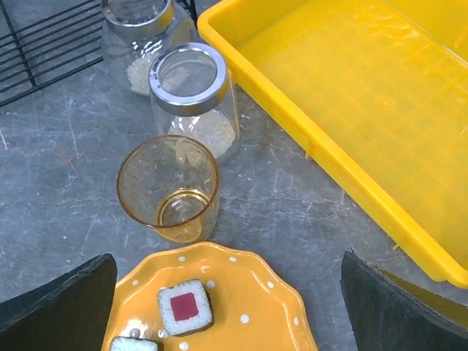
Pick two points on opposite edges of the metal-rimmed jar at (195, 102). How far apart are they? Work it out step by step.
Actual span ≈ 7.4 cm
Edge pixels: (152, 107), (236, 98)
Span in the image = √((236 - 152)² + (107 - 98)²) = 84 px
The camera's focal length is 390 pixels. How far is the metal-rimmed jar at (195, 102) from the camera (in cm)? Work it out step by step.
Depth = focal length × actual span / span in the image = 390 × 7.4 / 84 = 34.4 cm
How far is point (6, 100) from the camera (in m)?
0.459
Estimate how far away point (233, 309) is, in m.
0.351
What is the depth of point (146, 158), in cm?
33.8
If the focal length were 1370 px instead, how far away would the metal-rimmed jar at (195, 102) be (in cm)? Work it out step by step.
Depth = focal length × actual span / span in the image = 1370 × 7.4 / 84 = 120.7 cm
